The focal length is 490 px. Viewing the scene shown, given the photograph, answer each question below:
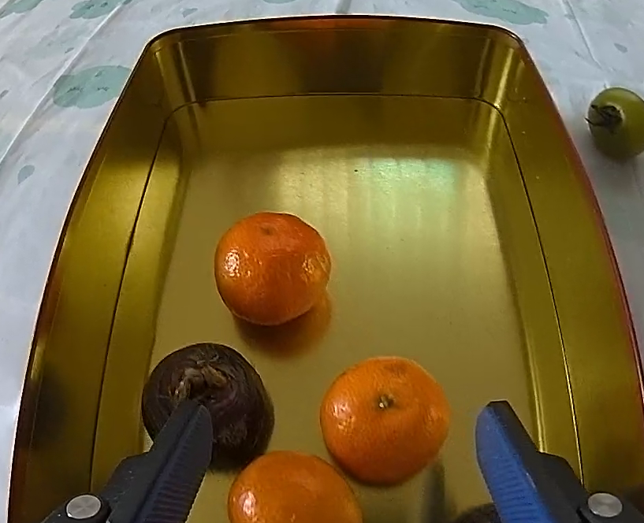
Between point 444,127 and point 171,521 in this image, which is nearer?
point 171,521

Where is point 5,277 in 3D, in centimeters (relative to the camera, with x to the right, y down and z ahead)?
(-15.0, 0.6, 19.6)

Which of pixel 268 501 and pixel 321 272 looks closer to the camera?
pixel 268 501

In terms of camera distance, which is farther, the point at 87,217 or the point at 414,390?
the point at 87,217

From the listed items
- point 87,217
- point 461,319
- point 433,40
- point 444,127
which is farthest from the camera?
point 444,127

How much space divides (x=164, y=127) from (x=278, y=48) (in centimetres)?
6.8

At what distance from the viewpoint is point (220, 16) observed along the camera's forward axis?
30.0cm

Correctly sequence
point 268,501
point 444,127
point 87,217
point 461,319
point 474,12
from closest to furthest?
point 268,501 → point 87,217 → point 461,319 → point 444,127 → point 474,12

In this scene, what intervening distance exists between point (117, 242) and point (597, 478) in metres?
0.20

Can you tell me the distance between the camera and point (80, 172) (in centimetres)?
22.7

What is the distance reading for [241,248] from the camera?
0.517ft

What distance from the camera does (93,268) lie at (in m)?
0.16

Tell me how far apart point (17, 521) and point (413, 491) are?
0.12m

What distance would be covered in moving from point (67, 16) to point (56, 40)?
0.135 ft

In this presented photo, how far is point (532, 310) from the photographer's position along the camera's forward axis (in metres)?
0.18

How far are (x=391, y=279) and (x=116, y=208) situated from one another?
11.3 centimetres

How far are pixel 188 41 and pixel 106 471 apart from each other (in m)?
0.19

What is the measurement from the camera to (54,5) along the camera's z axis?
1.135ft

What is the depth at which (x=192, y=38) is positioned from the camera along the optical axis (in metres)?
0.21

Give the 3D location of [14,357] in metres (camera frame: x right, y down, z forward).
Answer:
(-0.131, 0.039, 0.174)

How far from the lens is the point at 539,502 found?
73mm

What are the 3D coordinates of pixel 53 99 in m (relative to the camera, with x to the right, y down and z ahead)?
(-0.171, -0.104, 0.264)

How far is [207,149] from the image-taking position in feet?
0.75
